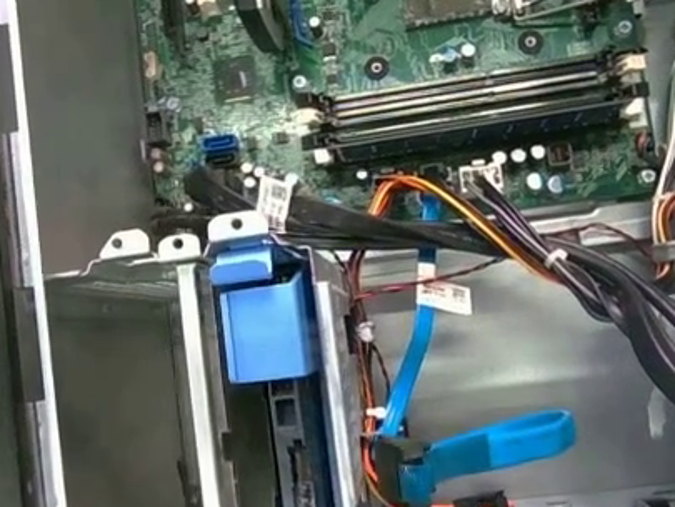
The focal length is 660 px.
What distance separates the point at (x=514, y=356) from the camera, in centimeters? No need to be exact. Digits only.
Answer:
33
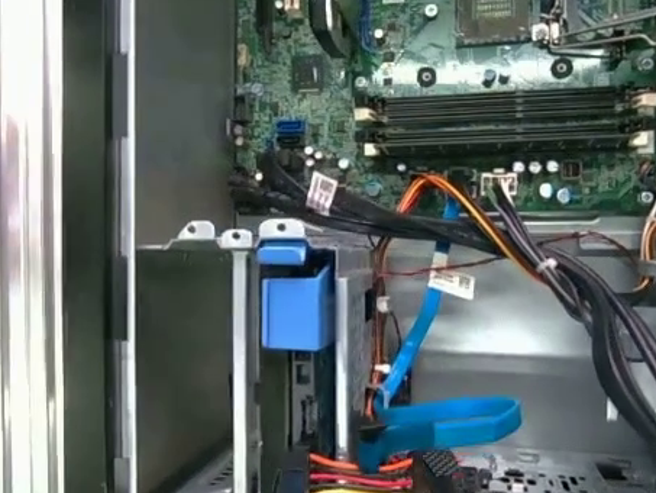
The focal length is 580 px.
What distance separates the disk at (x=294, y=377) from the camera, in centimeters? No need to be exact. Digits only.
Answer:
22
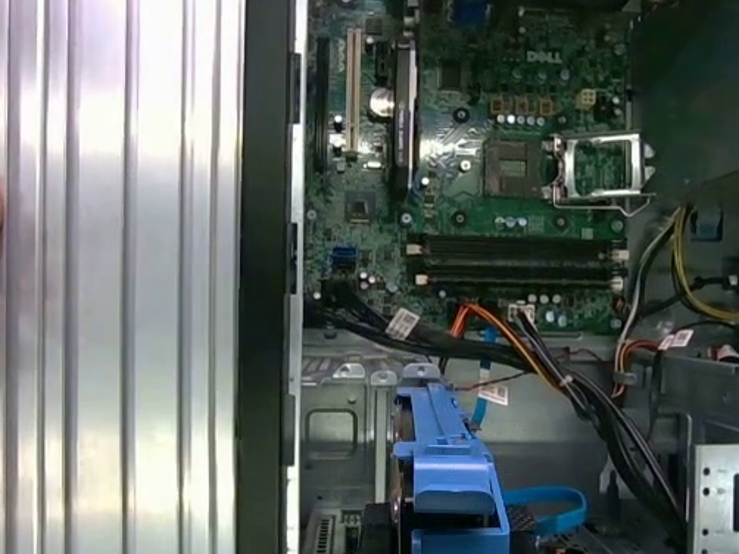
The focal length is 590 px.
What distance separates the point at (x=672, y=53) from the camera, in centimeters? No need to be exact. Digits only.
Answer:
39
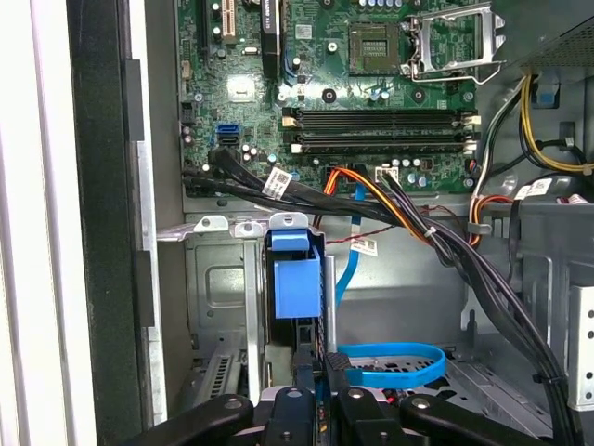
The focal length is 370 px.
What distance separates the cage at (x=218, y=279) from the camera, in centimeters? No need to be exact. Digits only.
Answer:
32
